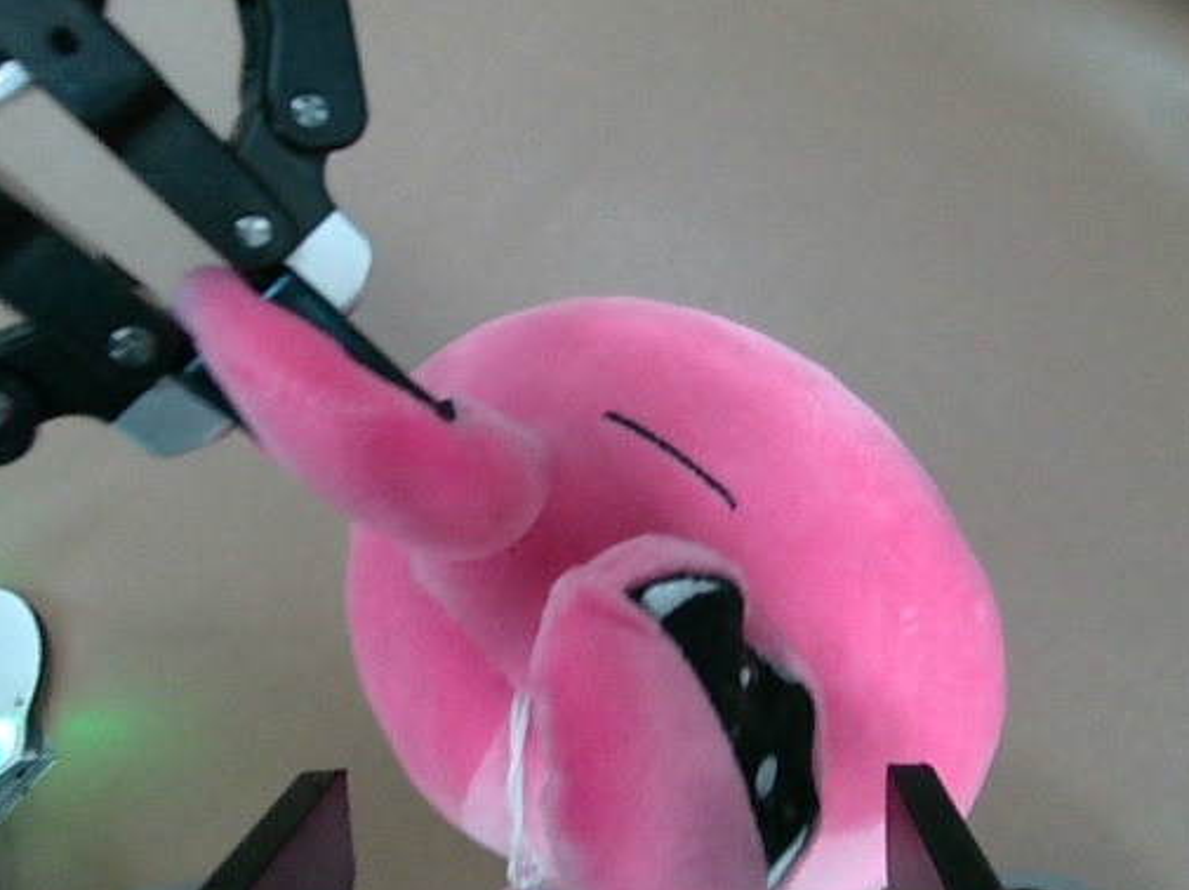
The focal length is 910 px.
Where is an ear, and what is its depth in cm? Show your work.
Position in the image: (455, 488)
Opposite edges: (195, 344), (530, 522)
Size in pixels = √((530 − 195)² + (522 − 344)²) = 379 px
Real size ≈ 5.9 cm
Depth = focal length × real size / size in pixels = 910 × 5.9 / 379 = 14.2 cm
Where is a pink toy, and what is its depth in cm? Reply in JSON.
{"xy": [665, 594], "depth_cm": 12.9}
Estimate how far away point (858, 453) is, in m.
0.20
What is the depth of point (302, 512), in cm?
70.5
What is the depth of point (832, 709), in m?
0.18
